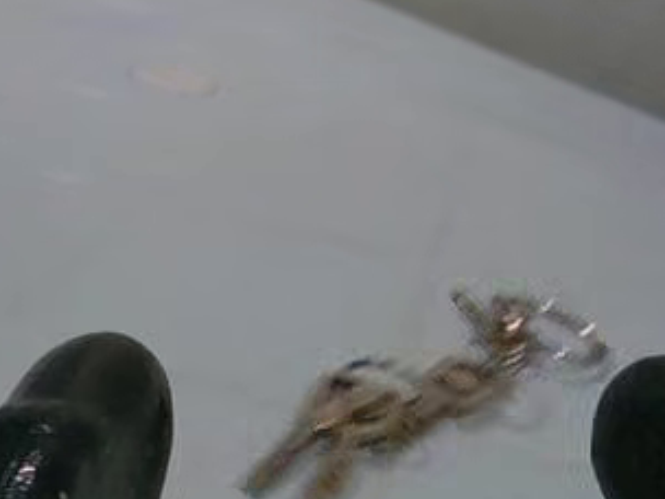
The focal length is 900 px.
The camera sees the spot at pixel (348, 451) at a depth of 22.4 cm.
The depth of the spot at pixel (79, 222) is 31.2 cm.
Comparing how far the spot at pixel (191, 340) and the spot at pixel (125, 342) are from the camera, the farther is the spot at pixel (191, 340).
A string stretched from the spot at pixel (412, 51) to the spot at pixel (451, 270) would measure 47.3 cm.
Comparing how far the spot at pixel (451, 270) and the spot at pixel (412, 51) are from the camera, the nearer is the spot at pixel (451, 270).
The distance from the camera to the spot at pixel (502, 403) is 25.8 cm.
